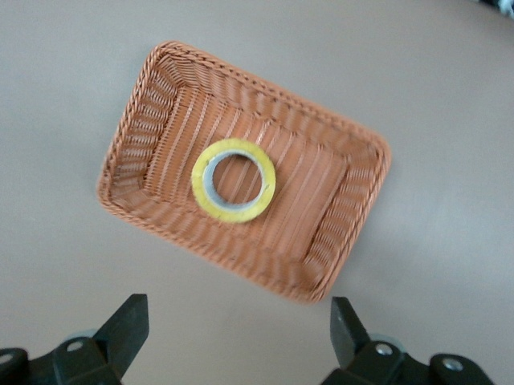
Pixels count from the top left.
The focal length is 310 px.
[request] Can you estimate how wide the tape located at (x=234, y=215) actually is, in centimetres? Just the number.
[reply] 11.2
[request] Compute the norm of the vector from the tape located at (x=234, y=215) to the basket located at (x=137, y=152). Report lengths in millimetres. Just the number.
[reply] 167
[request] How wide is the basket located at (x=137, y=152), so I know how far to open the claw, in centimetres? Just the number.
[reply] 24.3
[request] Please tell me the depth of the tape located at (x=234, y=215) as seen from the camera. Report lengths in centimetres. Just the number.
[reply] 42.3
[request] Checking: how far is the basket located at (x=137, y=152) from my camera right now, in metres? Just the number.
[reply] 0.445
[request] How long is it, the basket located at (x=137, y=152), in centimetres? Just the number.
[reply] 34.7
